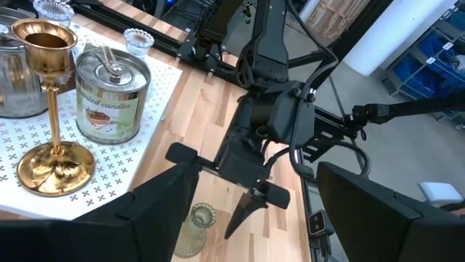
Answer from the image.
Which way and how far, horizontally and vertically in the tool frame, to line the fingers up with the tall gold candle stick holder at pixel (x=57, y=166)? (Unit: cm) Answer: Left: 19.7 centimeters, down: 6.1 centimeters
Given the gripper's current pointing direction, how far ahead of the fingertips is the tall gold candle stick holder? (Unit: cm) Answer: 12.1 centimeters
